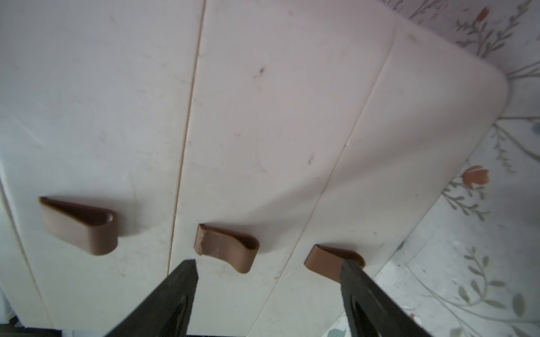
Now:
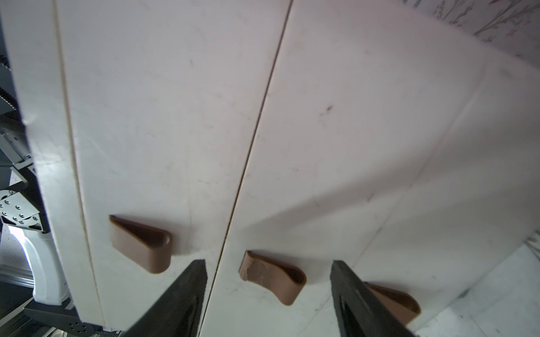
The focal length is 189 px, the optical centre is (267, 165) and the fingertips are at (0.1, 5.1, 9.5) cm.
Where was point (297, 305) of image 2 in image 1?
[256, 275]
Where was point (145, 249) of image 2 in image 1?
[84, 228]
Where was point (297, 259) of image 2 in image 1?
[250, 228]
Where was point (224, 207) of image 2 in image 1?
[169, 179]
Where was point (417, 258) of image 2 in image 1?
[359, 217]
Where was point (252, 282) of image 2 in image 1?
[208, 255]
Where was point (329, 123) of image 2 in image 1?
[263, 86]
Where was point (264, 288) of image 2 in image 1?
[220, 260]
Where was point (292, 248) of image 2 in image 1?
[243, 216]
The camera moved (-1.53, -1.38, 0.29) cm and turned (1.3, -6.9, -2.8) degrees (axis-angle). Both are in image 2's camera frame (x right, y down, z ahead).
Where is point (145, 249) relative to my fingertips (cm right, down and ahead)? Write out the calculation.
In image 1: (84, 228)
Lens distortion: small
Without the rotation = (84, 228) rotated by (-1.3, 6.9, 2.8) degrees = (120, 219)
Shift in y = 219 - 249 = -30 px
Pixels from centre = 219 - 165 = 54 px
Depth = (focal length * move down - pixels from centre * move ahead) / shift = (189 * (-1.38) - 54 * 0.29) / (-30) = (-260.82 - 15.66) / (-30) = -276.48 / (-30) = 9.2 cm
Right of the camera ≈ -6.0 cm
Down from the camera ≈ 3.8 cm
From the fingertips = (right, down, depth) - fingertips = (-6.0, 3.8, 9.2) - (0.1, 5.1, 9.5) = (-6.1, -1.3, -0.3) cm
Would the fingertips close on that exact spot? no
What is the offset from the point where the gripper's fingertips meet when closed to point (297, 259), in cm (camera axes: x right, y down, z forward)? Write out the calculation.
In image 1: (250, 228)
Lens distortion: small
Without the rotation = (250, 228) rotated by (-1.3, 6.9, 2.8) degrees = (270, 232)
Shift in x = 270 - 297 = -27 px
Pixels from centre = 270 - 267 = 3 px
Depth = (focal length * move right - pixels from centre * move ahead) / shift = (189 * (-1.53) - 3 * 0.29) / (-27) = (-289.17 - 0.87) / (-27) = -290.04 / (-27) = 10.7 cm
Right of the camera ≈ 1.7 cm
Down from the camera ≈ 5.0 cm
From the fingertips = (right, down, depth) - fingertips = (1.7, 5.0, 10.7) - (0.1, 5.1, 9.5) = (1.6, -0.1, 1.2) cm
Would the fingertips close on that exact spot? maybe
